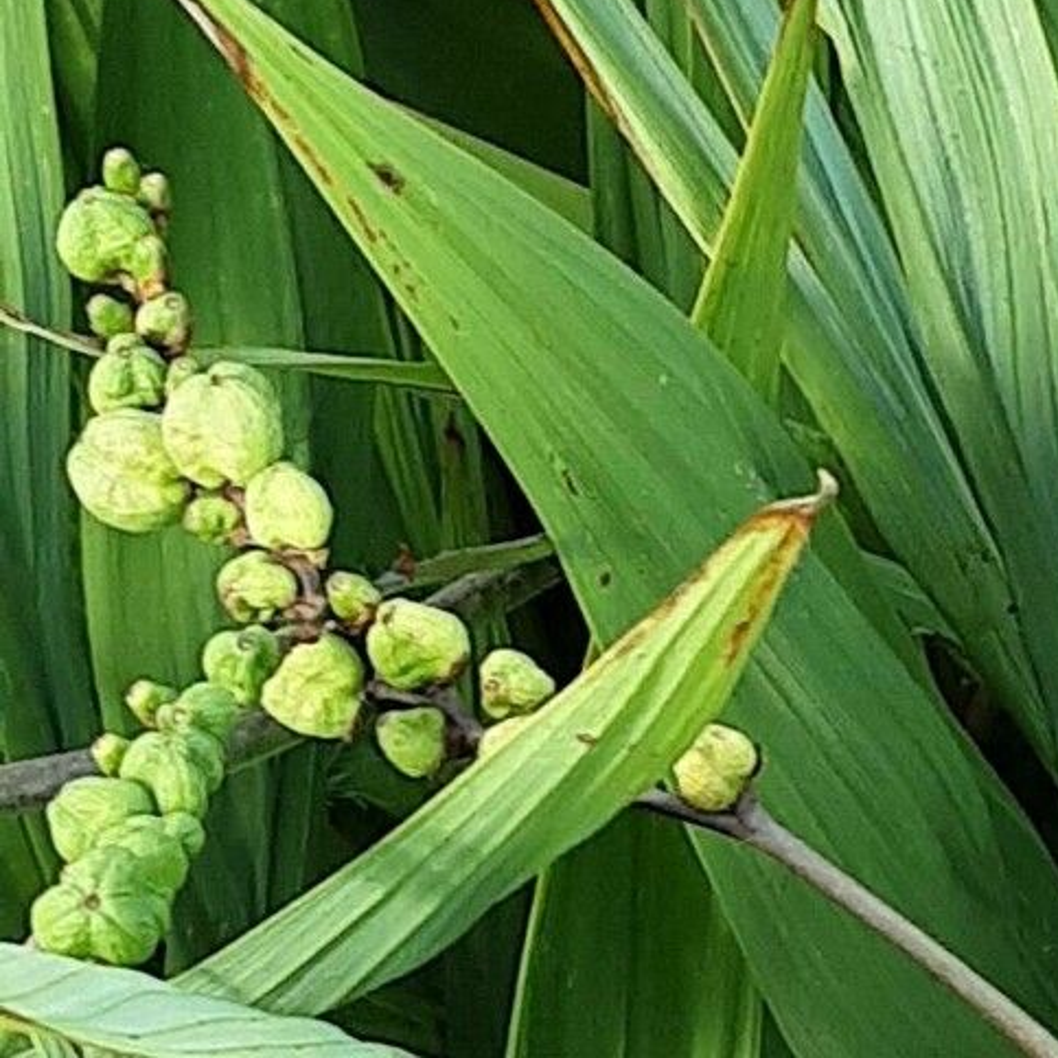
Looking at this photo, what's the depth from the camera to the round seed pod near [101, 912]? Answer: 0.542 meters
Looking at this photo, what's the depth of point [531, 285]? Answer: 0.651 meters
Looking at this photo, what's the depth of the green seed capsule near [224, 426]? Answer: 0.579 meters
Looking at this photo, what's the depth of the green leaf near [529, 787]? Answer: 0.593 meters
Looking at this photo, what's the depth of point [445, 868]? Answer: 0.606 meters
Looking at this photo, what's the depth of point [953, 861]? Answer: 0.746 meters
